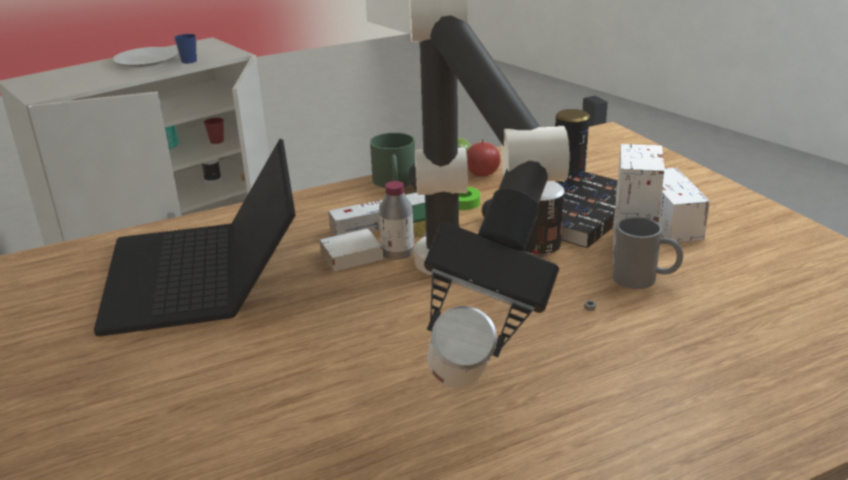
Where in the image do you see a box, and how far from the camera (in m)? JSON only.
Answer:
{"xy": [682, 208], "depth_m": 1.375}

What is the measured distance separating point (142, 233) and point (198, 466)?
2.119 feet

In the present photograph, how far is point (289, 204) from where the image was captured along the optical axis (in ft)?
3.959

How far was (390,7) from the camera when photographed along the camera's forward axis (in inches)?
247.44

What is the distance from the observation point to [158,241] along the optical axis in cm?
144.2

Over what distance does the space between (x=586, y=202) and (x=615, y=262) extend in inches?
8.83

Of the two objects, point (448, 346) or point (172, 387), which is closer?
point (448, 346)

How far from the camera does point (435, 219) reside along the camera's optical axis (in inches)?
51.18

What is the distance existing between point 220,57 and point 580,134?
5.388ft

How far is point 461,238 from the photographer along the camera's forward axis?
1014 millimetres

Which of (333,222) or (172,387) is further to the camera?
(333,222)

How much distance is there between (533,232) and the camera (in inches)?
53.46

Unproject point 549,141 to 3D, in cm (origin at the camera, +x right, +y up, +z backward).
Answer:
(15.9, 12.5, -104.6)

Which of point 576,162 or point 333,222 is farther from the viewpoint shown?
point 576,162

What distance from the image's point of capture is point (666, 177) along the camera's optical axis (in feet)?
4.798

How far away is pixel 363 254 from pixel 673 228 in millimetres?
524

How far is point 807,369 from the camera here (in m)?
1.093

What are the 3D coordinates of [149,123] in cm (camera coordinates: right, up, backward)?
(-85.1, 36.1, -255.4)
